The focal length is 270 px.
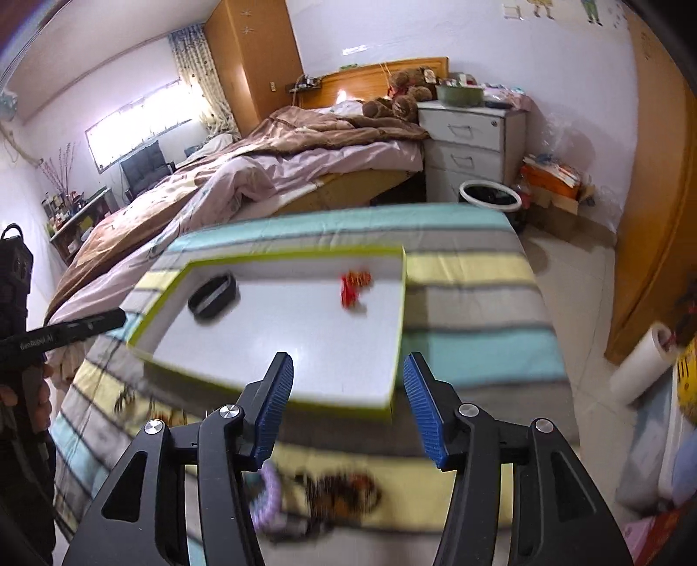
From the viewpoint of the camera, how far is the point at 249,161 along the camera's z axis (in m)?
0.747

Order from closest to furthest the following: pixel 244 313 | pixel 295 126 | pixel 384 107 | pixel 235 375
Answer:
pixel 235 375, pixel 244 313, pixel 384 107, pixel 295 126

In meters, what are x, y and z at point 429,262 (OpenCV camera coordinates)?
(0.085, -0.030, 0.266)

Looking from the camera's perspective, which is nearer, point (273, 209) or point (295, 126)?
point (273, 209)

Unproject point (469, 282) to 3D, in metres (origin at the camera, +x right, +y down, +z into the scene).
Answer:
(0.117, -0.009, 0.236)

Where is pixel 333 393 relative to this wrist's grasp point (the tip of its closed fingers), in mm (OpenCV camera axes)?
(-10, 37, 55)

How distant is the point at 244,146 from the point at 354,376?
201.0cm

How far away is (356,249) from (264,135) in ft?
6.575

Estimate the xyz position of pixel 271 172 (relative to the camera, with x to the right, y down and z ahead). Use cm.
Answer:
(-25.1, -40.2, 81.3)

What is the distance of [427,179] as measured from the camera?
1153mm

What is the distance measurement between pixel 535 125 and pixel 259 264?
1.398m

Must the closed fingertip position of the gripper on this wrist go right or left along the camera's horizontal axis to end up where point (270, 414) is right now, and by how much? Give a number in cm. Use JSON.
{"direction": "left", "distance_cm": 2.6}

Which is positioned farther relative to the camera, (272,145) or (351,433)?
(272,145)

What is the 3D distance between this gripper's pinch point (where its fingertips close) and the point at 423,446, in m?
0.078

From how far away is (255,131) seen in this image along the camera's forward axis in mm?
1815

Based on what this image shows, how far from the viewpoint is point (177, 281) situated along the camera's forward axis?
0.975ft

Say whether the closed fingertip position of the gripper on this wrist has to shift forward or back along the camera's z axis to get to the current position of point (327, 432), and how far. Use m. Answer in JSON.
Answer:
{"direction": "forward", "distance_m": 0.035}

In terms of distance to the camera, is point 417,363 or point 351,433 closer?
point 417,363

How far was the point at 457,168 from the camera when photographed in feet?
3.293

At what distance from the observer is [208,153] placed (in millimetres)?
2037

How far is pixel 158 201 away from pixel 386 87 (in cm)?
150.4

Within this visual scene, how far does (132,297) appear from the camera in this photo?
34.6 cm

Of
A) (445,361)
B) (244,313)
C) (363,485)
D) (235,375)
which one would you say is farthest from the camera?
(244,313)

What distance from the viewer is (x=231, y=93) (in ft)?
6.254

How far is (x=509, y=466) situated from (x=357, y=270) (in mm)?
217

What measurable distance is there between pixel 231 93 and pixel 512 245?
9.361 feet

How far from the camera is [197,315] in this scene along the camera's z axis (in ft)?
0.866
